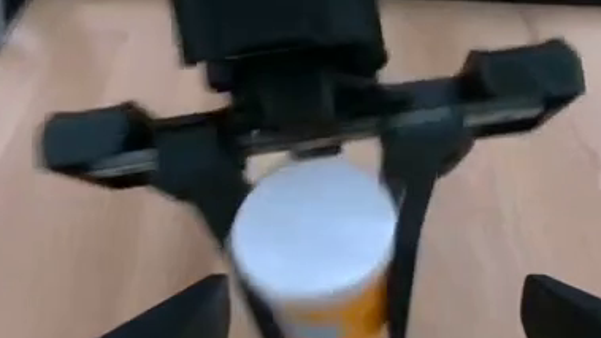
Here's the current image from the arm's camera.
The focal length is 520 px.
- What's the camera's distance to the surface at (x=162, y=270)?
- 27.0 cm or so.
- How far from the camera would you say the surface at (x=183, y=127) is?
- It's roughly 17.8 cm from the lens.
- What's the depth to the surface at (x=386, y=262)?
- Around 13.7 cm.
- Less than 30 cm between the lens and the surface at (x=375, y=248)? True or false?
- true
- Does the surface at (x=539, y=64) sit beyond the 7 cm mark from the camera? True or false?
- true
